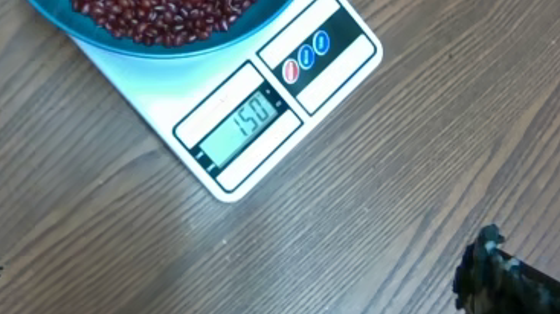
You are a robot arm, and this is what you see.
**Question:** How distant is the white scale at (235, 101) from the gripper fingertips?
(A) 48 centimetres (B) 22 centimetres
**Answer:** B

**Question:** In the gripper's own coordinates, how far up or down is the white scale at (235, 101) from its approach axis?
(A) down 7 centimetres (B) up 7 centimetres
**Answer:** A

